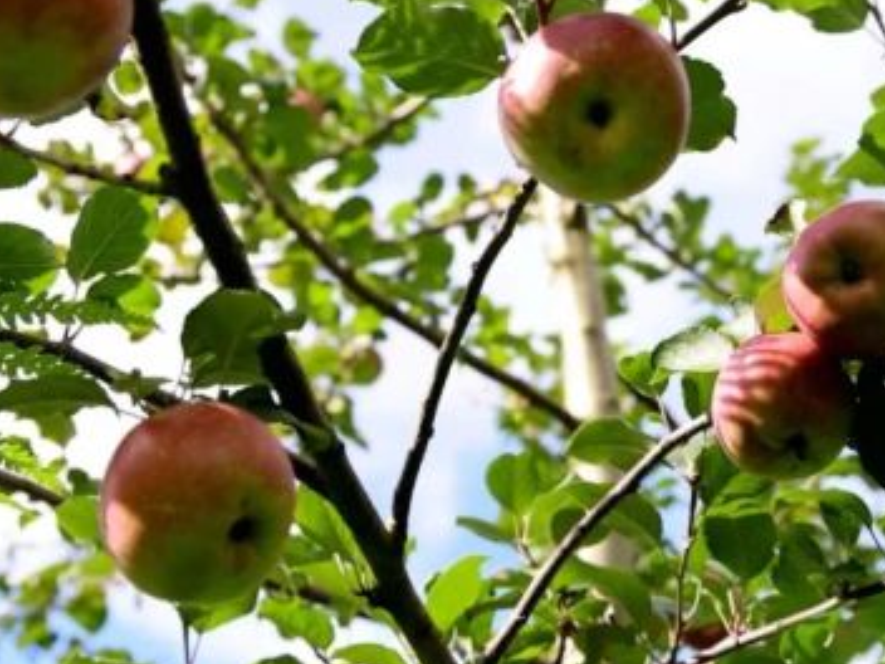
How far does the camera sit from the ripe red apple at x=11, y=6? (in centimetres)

65.7 centimetres, roughly.

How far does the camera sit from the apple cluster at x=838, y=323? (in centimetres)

77.6 centimetres, roughly.

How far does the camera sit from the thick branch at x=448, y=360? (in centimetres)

83.3 centimetres, roughly.

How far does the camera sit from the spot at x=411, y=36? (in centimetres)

81.0 centimetres, roughly.

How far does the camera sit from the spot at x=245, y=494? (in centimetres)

74.8 centimetres, roughly.

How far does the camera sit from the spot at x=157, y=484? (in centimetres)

74.8 centimetres, roughly.

